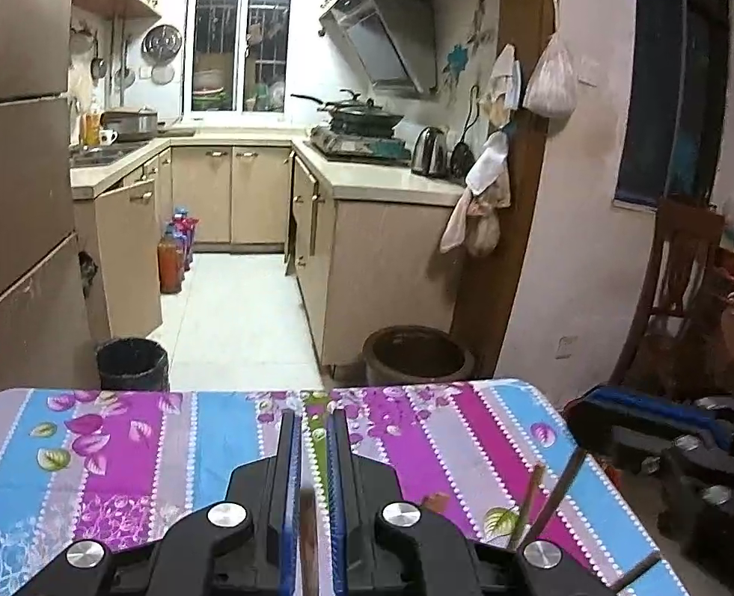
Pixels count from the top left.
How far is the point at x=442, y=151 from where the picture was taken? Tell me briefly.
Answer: Depth: 1.8 m.
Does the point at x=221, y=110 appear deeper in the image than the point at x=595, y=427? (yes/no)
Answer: Yes
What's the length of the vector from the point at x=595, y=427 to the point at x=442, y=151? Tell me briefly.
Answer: About 1.8 m, straight-line.
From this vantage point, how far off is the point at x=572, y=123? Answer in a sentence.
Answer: The point at x=572, y=123 sits about 1.3 m away.
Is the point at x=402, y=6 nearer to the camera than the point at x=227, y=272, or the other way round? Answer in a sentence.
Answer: The point at x=402, y=6 is the nearer one.
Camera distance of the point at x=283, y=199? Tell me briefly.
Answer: Close to 2.9 m.
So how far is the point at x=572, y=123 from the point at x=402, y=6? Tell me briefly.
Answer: Estimated: 1.1 m.
